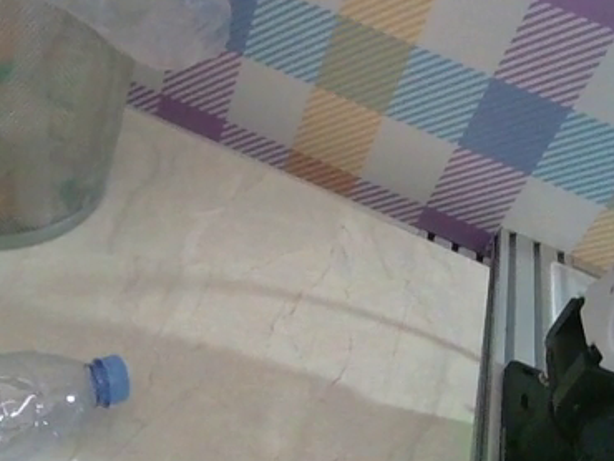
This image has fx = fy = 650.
**Question:** In the picture, is moving to the blue cap at <108, 370> from the centre a move towards or away from the left edge?
(A) away from
(B) towards
**Answer:** B

**Question:** To approach the blue cap at <108, 370> from its side facing away from the gripper, should you come in from the right or left, in the camera's view?
(A) right
(B) left
**Answer:** B

